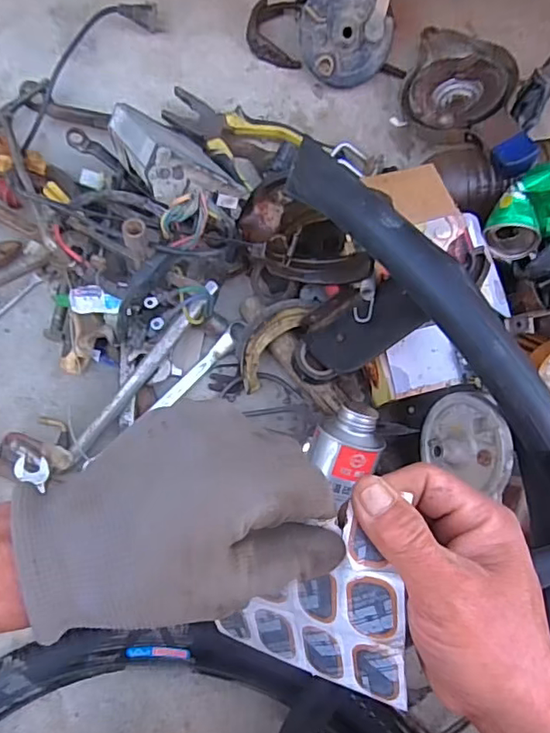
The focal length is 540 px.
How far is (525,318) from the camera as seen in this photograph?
0.51 meters

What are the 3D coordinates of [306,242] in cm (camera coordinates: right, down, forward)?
(3.1, -11.9, 55.4)

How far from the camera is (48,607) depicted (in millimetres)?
200

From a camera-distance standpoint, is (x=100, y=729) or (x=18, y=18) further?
(x=18, y=18)

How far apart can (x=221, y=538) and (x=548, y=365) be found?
37.5cm

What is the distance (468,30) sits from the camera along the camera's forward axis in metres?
0.68

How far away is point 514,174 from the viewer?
554 millimetres

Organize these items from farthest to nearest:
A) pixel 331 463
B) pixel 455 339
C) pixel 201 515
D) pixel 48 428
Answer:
pixel 48 428 → pixel 331 463 → pixel 455 339 → pixel 201 515

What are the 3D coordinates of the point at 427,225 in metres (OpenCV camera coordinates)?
(0.148, -0.133, 0.543)

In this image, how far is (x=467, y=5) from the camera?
68.5cm

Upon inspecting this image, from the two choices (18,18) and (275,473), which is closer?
(275,473)

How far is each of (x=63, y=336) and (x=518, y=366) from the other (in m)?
0.42

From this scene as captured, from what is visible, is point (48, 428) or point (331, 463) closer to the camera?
point (331, 463)

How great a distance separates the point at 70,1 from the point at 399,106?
0.38 m

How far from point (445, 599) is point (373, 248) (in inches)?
10.28

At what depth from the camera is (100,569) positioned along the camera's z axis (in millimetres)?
202

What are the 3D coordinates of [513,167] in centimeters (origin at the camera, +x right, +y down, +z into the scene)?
(22.9, -18.6, 53.9)

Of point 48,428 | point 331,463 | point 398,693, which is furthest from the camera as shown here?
point 48,428

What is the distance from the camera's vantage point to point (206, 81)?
25.06 inches

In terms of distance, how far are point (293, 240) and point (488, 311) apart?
0.680 feet

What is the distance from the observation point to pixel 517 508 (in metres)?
0.46

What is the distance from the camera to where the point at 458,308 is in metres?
0.38

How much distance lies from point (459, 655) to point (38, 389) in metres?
0.48
